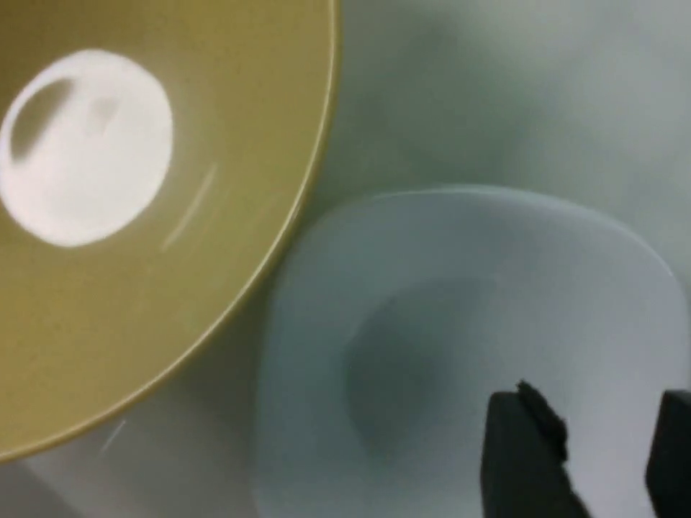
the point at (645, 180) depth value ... 22.6 cm
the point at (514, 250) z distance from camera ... 21.9 cm
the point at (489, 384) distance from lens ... 21.6 cm
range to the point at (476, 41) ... 24.4 cm
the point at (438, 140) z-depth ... 24.0 cm
